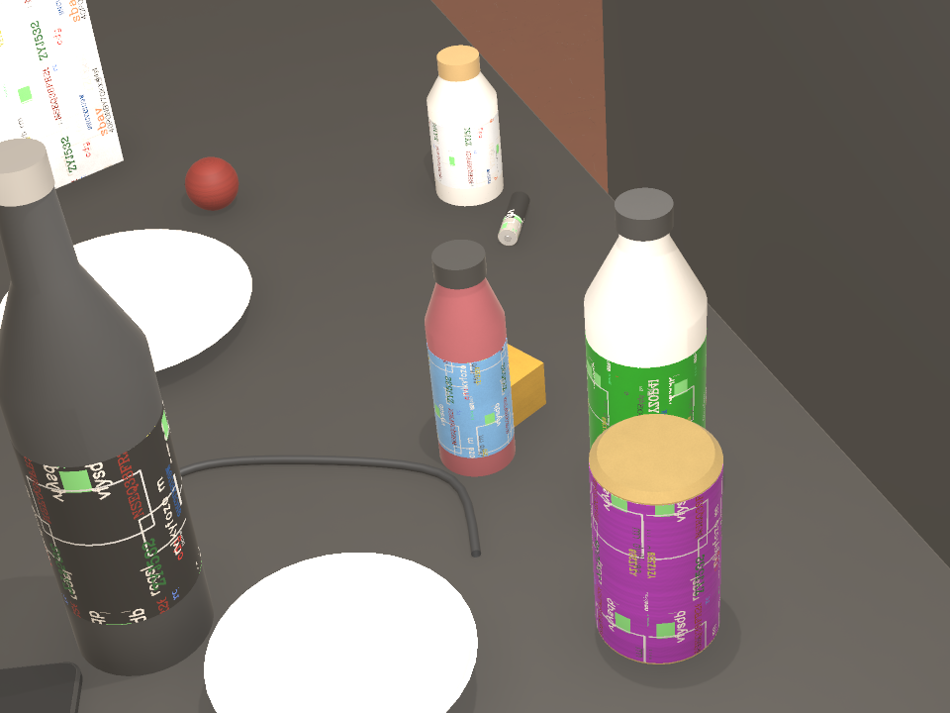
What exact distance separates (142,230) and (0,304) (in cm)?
11.8

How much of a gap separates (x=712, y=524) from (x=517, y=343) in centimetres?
30.3

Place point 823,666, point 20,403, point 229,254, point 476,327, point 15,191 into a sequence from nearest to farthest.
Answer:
point 15,191 → point 20,403 → point 823,666 → point 476,327 → point 229,254

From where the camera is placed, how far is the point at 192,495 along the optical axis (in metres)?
1.00

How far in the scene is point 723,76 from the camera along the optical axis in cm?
161.8

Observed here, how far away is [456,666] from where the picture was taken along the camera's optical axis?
85.8 centimetres

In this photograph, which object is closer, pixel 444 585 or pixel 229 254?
pixel 444 585

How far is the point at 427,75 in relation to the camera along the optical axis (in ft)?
4.57

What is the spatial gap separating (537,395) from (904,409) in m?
0.55

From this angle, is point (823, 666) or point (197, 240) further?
point (197, 240)

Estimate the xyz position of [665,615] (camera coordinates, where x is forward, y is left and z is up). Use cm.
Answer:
(84.6, -9.6, -13.1)

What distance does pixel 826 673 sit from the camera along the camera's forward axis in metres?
0.86

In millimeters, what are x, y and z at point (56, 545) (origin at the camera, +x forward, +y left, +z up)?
(844, 211, -95)

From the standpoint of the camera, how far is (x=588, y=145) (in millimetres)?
2747

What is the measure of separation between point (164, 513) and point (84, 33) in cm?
53.1

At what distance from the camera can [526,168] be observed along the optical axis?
126.7 centimetres

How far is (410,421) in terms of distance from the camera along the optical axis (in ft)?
3.42
